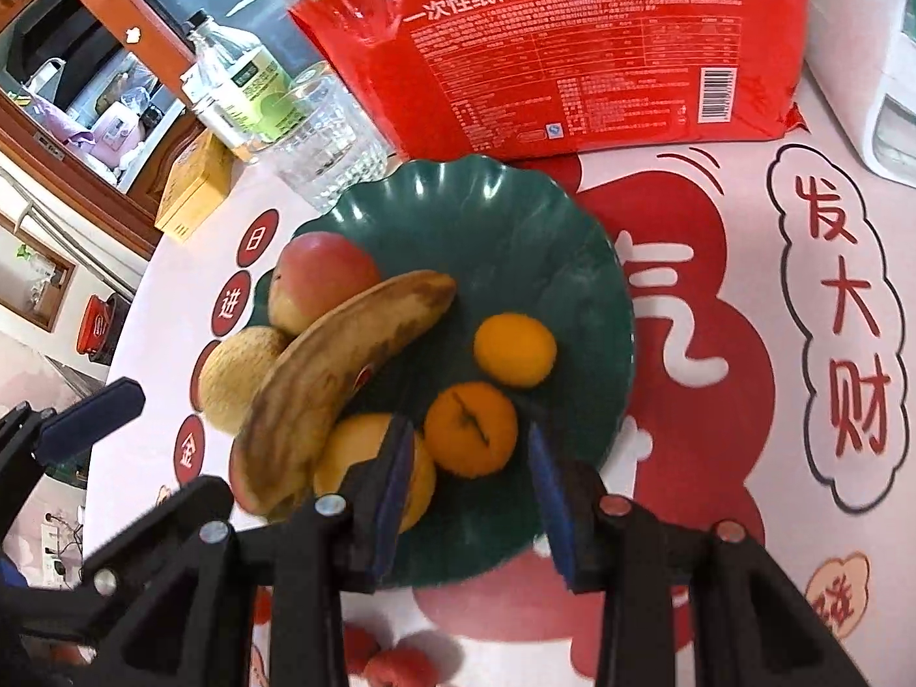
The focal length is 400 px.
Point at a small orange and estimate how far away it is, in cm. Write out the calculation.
Pixel: (470, 422)
Edge pixels: (470, 382), (470, 477)
Span in the image = 477 − 382 = 95 px
True span ≈ 3.9 cm
Depth = focal length × true span ÷ span in the image = 400 × 3.9 ÷ 95 = 16.4 cm
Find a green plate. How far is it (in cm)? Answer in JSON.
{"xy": [518, 246], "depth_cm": 20.5}
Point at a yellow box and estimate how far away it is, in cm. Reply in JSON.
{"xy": [199, 178], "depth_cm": 35.7}
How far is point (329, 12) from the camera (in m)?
0.139
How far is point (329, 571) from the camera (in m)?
0.060
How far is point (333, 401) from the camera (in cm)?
15.0
